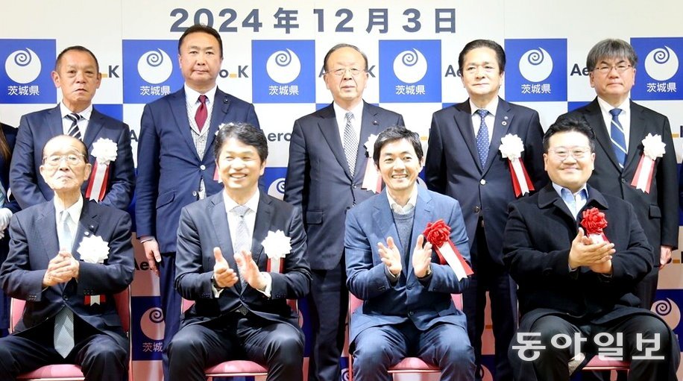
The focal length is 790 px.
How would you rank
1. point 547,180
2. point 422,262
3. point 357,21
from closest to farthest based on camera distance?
1. point 422,262
2. point 547,180
3. point 357,21

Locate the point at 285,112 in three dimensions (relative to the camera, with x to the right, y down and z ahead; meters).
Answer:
(-0.36, -0.50, 5.02)

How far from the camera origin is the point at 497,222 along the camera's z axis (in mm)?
4215

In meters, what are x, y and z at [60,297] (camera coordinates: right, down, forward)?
(-1.29, 0.49, 3.63)

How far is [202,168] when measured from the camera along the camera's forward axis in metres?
4.37

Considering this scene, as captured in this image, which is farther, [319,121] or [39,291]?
[319,121]

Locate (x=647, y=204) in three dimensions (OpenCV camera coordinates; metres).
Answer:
(1.65, 0.08, 4.27)

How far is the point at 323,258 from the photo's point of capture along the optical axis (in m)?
4.27

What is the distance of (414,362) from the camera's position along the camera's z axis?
11.3 ft

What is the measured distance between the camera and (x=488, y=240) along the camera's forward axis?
4.21m

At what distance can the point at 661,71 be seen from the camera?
5059 millimetres

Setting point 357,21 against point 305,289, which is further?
point 357,21

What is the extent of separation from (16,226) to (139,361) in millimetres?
1523

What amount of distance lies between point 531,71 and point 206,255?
8.35ft

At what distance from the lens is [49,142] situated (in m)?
3.87

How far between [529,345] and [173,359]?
1.53 metres

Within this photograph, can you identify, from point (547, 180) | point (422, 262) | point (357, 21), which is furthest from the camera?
point (357, 21)

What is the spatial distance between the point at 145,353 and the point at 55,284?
1463 millimetres

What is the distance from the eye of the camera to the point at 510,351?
11.5ft

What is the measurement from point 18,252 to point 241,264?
3.73 feet

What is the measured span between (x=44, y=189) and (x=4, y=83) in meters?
1.03

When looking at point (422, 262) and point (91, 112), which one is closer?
point (422, 262)

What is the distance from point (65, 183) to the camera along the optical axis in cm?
379
